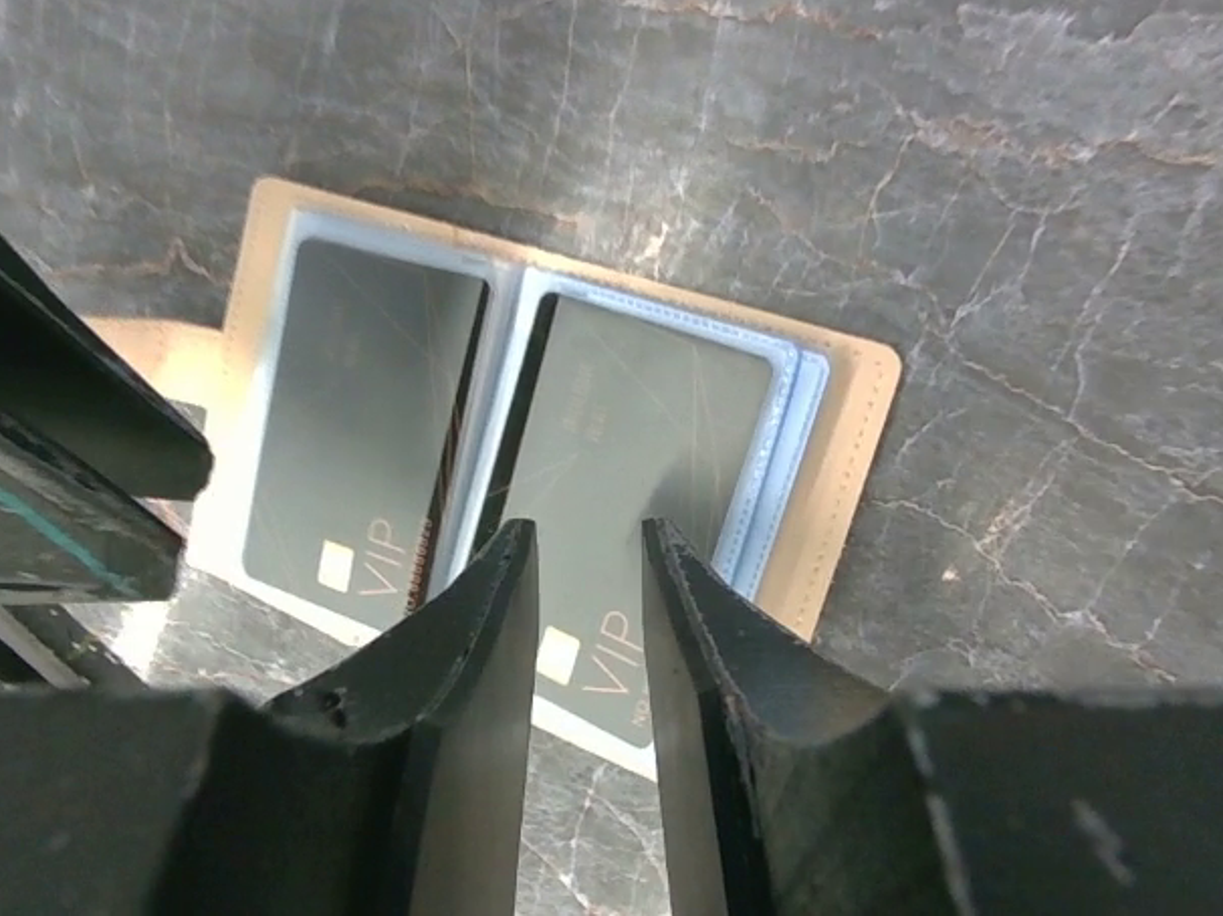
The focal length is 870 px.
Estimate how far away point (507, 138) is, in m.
0.197
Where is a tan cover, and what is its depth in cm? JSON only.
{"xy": [164, 346], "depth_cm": 23.1}
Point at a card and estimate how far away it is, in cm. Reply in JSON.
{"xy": [384, 315], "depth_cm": 20.7}
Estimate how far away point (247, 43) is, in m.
0.218
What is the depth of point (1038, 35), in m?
0.162
